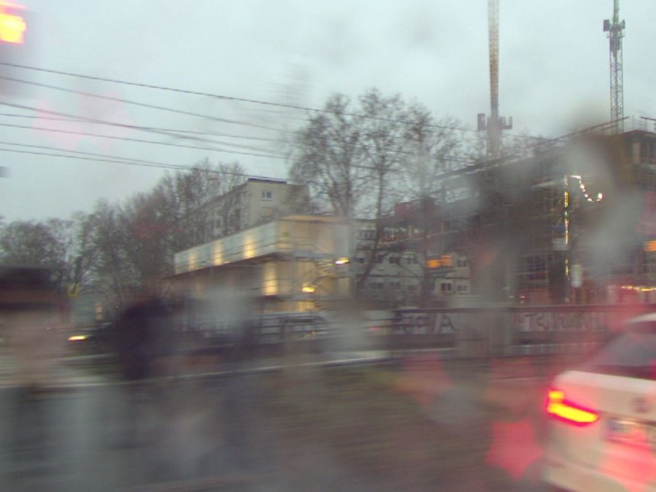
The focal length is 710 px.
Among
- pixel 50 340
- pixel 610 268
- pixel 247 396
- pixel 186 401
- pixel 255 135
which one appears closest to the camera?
pixel 186 401

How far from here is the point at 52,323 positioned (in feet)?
20.7

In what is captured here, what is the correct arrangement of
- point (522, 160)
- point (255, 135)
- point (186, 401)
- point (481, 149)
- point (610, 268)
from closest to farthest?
point (186, 401) < point (255, 135) < point (522, 160) < point (481, 149) < point (610, 268)

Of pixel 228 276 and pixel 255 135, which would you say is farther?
pixel 255 135

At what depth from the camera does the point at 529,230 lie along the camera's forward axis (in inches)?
2309

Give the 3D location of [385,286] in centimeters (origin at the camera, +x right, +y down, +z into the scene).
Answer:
(584, 393, 7177)

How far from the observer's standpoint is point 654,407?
268 centimetres

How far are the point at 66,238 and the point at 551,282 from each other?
64.5 m

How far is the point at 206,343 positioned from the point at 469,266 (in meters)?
73.7

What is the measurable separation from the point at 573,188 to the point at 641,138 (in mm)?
44681

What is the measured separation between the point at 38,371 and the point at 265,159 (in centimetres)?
732

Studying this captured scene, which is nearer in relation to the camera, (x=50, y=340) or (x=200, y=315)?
(x=200, y=315)

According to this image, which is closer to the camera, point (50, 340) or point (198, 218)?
point (198, 218)

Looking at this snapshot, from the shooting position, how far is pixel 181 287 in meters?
5.63

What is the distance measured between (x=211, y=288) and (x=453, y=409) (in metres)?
4.52

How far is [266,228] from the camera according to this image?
53.0 metres

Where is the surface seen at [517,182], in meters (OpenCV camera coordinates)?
(17.48, -5.66, 64.82)

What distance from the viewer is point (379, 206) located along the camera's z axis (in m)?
71.1

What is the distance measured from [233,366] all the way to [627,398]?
358 cm

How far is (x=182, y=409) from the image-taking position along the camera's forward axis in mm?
5562

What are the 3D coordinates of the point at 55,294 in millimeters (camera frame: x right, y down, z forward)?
(-2525, 443, 6739)

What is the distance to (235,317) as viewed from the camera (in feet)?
19.4

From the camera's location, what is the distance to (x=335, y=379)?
12.3 meters
